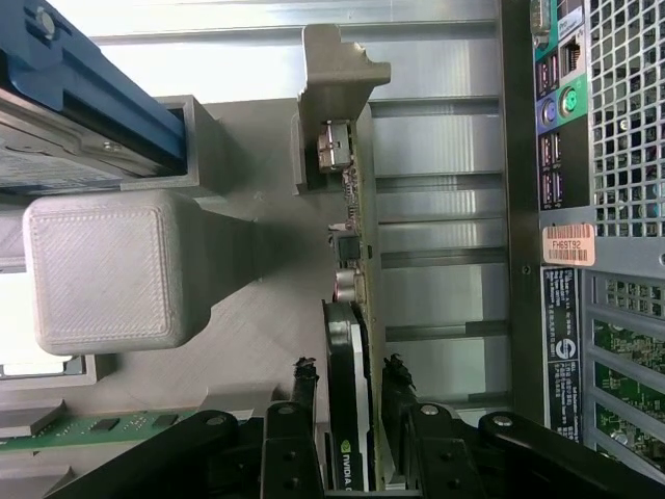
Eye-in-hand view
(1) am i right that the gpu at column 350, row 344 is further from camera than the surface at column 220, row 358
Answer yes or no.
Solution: no
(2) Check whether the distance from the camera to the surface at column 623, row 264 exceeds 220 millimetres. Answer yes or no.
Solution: no
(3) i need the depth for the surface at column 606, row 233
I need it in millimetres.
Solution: 155 millimetres
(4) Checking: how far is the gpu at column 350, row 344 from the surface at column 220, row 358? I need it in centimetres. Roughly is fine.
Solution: 10 centimetres
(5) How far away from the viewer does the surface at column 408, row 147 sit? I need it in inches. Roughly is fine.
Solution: 8 inches
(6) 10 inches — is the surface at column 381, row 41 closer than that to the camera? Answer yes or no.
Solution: yes
